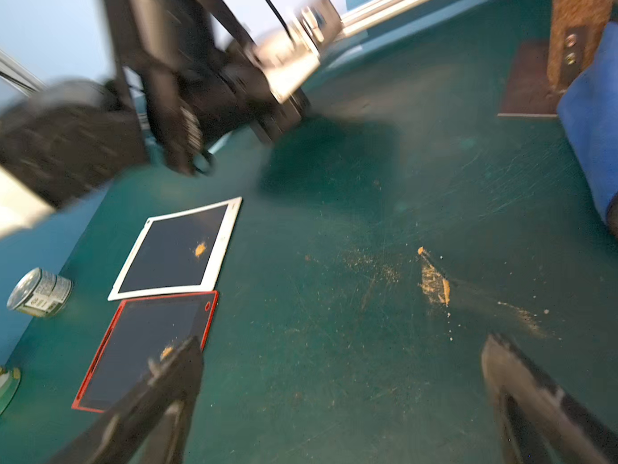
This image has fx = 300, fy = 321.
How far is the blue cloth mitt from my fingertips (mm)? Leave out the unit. 306
